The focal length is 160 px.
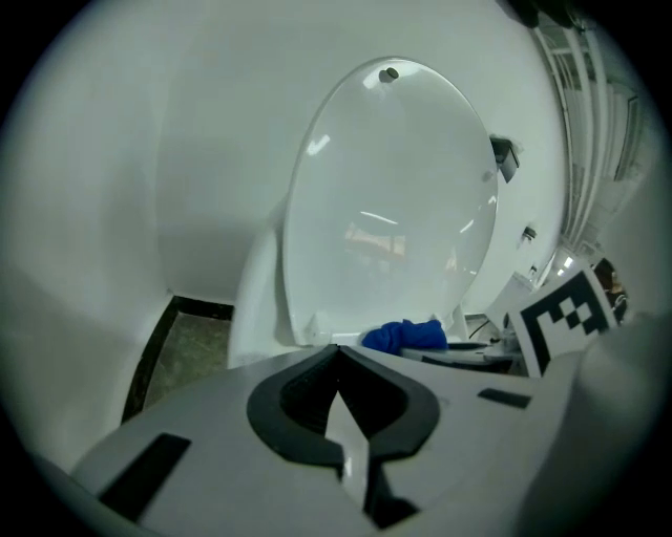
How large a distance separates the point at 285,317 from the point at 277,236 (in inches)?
3.24

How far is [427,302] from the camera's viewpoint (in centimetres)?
25.5

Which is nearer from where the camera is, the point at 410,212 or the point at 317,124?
the point at 317,124

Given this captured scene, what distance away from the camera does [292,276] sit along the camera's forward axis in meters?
0.144

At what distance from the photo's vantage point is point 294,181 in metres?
0.112

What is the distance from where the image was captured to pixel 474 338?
2.960 ft

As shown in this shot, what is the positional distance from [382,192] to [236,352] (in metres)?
0.203

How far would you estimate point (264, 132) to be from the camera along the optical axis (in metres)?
0.296

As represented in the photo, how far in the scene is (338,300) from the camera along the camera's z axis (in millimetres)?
185

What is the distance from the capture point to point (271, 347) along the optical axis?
140 millimetres

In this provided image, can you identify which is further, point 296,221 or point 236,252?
point 236,252

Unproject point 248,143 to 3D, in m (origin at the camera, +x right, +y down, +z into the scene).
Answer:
(-0.214, -0.306, 0.298)

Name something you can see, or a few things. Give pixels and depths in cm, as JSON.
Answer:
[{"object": "cloth", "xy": [405, 336], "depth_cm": 15.8}, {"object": "lid", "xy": [389, 209], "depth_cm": 16.8}]

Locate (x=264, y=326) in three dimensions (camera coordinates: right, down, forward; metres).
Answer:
(-0.065, 0.054, 0.132)

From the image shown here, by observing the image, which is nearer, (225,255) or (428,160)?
(428,160)

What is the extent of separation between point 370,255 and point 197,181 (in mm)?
468

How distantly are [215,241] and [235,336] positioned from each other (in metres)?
0.421

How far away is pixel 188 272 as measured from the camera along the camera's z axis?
0.416 m
